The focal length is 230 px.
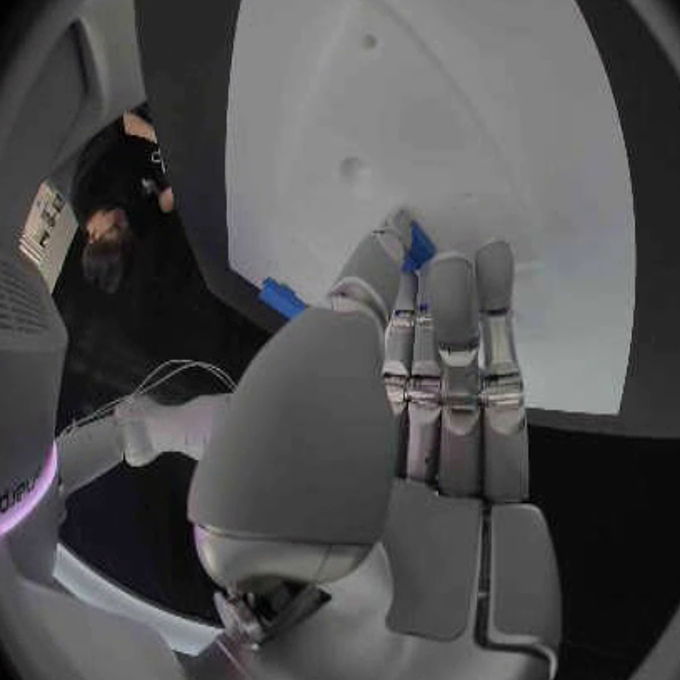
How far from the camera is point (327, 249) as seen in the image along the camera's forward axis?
0.170 meters

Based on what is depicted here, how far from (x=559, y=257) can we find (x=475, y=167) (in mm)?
59

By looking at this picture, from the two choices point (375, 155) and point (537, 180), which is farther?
point (375, 155)

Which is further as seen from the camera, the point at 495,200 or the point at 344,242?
the point at 344,242

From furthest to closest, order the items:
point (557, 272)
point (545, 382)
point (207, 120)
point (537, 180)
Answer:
point (545, 382), point (207, 120), point (557, 272), point (537, 180)

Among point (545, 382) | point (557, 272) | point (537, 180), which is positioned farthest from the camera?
point (545, 382)

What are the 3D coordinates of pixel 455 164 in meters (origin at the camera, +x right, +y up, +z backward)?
(0.045, 0.057, -0.073)

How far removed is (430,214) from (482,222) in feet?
0.082

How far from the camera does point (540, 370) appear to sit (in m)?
0.155

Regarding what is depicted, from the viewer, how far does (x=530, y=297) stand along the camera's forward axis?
100mm

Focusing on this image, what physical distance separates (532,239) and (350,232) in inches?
4.14

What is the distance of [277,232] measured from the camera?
0.188m

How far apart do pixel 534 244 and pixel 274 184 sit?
0.156 m

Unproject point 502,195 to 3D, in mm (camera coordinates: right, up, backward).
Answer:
(65, 48, -70)

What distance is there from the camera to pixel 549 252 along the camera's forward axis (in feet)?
0.254

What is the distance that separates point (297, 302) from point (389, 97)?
0.705 feet

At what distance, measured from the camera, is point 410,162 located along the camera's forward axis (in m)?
0.083

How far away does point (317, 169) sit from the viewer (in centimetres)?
11.2

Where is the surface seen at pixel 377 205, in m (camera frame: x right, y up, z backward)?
(0.019, 0.057, -0.112)

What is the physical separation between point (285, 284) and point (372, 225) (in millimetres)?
154

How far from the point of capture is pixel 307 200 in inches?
5.40

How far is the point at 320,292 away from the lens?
0.767 ft

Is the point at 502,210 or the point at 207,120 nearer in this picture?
the point at 502,210
